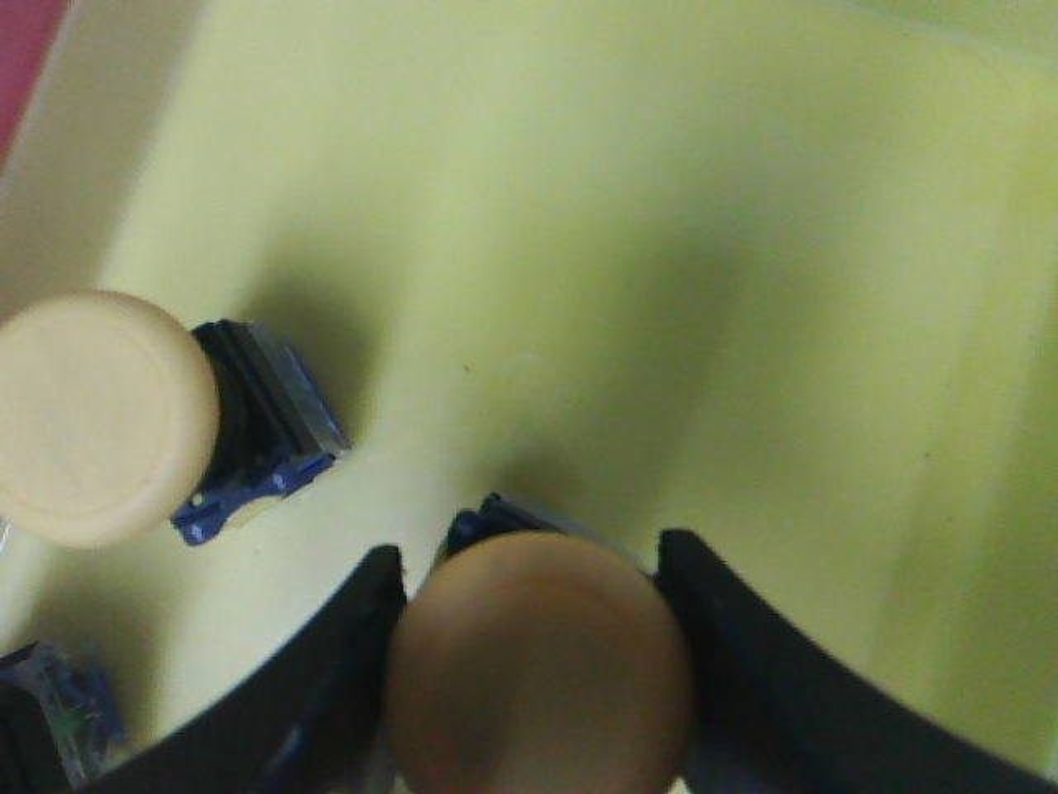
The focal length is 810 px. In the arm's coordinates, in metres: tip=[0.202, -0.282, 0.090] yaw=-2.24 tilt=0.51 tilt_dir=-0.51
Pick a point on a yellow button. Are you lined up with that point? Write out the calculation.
Yellow button: at (108, 387)
Where the gripper would land: (545, 601)
Error right in the image ~ -0.066 m
Error up in the image ~ 0.032 m
Image right, in the arm's axes = (cos(yaw), sin(yaw)) = (cos(-2.24), sin(-2.24)) = (-0.620, -0.784)
Image up, in the arm's axes = (-sin(yaw), cos(yaw)) = (0.784, -0.620)
Move = error right * image right + error up * image up = -0.066 * (-0.620, -0.784) + 0.032 * (0.784, -0.620) = (0.066, 0.032) m
Goal = tip + move = (0.202, -0.282) + (0.066, 0.032) = (0.268, -0.250) m
Length of the move = sqrt(0.066**2 + 0.032**2) = 0.073 m
Lined up (within 0.02 m)? 0.073 >= 0.02, so no
